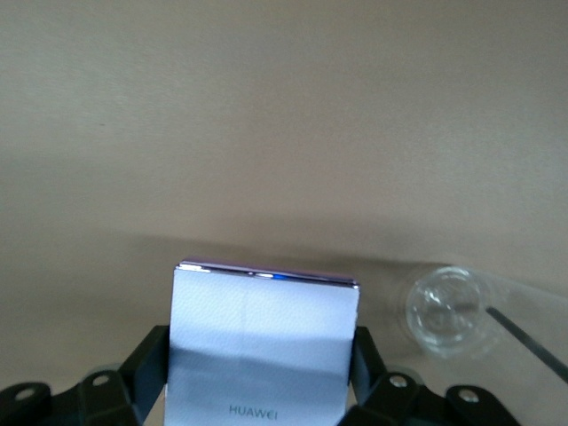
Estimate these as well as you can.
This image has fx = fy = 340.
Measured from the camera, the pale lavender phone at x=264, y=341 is thirteen centimetres away.
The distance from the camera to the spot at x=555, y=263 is twenty-four centimetres.
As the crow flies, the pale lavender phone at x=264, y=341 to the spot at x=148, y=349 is four centimetres.
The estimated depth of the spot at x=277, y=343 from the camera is thirteen centimetres.
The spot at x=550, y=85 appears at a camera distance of twenty-two centimetres.
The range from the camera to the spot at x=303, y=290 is thirteen centimetres.
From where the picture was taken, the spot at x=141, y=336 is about twenty-two centimetres away.
